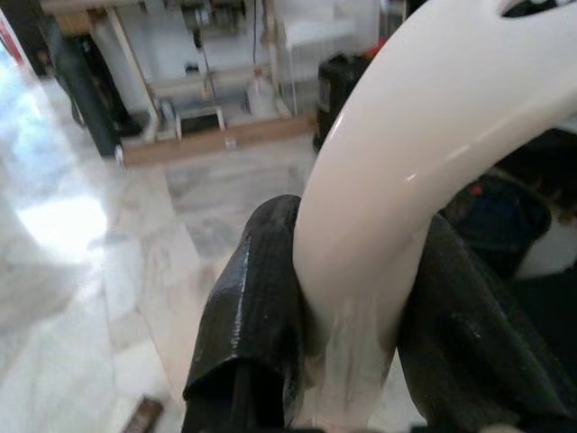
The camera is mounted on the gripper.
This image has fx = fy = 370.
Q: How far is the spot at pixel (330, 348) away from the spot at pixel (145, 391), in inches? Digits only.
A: 37
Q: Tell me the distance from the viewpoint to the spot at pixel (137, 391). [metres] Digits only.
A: 0.85
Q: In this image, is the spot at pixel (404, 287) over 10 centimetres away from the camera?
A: No
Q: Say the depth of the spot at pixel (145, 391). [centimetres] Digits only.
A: 85
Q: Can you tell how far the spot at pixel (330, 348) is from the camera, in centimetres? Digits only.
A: 7
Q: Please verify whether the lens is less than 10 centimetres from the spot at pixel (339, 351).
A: Yes
